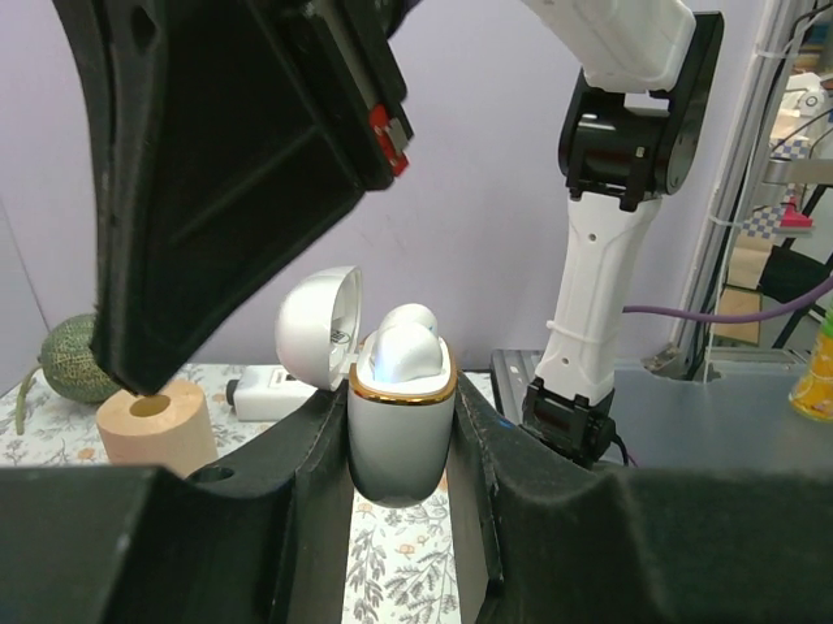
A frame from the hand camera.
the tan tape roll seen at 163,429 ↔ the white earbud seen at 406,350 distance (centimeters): 47.3
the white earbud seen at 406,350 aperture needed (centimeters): 1.5
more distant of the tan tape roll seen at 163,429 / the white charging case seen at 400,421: tan tape roll
